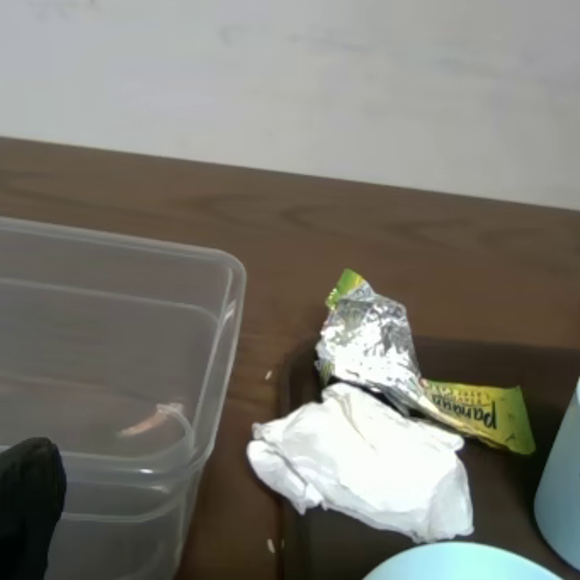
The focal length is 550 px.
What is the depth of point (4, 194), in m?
0.477
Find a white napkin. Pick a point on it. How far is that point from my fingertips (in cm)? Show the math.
Where the fingertips would meet: at (323, 469), depth ≈ 9.5 cm
White napkin: at (352, 460), depth ≈ 27.5 cm
Forward = object depth − fingertip depth = 27.5 − 9.5 = 18.0 cm
Right of the fingertips ≈ 1.3 cm
Down from the fingertips ≈ 5.9 cm
Distance = √(forward² + right² + down²) = √(18.0² + 1.3² + 5.9²) = 19.0 cm
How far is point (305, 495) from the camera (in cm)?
24.7
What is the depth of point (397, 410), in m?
0.313
